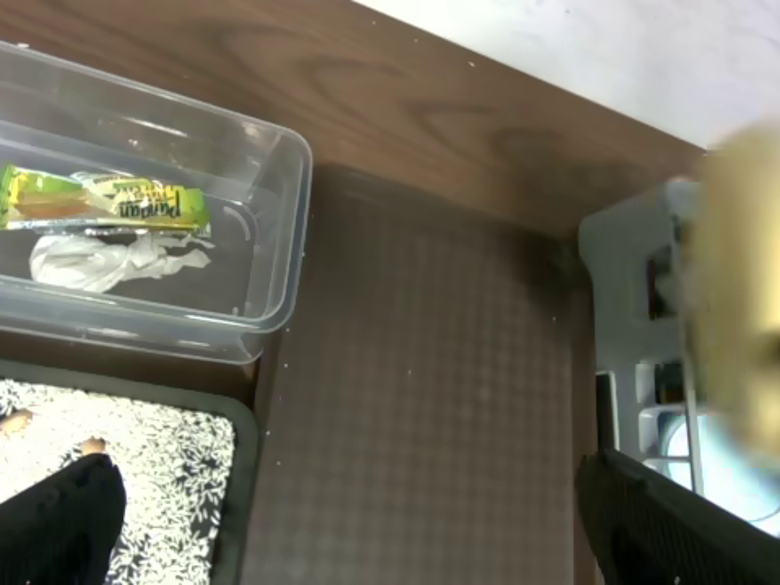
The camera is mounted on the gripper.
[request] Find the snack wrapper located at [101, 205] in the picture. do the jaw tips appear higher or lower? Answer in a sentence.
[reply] In the picture, the jaw tips appear lower than the snack wrapper located at [101, 205].
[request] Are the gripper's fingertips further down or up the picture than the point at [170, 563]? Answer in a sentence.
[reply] In the picture, the gripper's fingertips appear further up.
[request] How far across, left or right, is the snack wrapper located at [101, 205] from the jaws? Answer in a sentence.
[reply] The lateral move that lines the hand up with the snack wrapper located at [101, 205] is 16.6 centimetres left.
